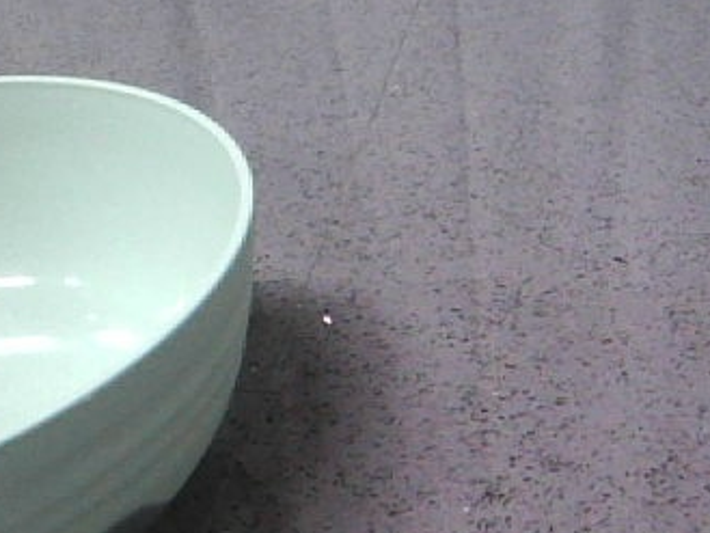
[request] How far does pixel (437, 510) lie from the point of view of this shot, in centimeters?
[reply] 31.6cm
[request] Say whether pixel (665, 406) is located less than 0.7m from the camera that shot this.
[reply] yes
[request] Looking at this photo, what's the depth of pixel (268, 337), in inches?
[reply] 15.6in
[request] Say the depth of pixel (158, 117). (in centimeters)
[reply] 34.5cm
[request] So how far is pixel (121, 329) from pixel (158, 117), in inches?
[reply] 3.0in
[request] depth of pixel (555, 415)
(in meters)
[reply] 0.343m
